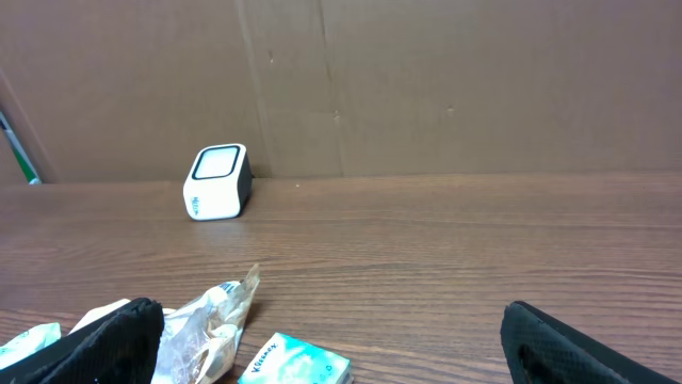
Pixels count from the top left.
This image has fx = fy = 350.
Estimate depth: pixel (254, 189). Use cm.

65 cm

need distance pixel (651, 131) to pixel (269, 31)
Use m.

0.60 m

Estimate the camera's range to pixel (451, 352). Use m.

0.29 m

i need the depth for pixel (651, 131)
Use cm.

50 cm

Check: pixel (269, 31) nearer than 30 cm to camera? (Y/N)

N

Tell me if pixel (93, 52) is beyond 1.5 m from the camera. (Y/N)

N

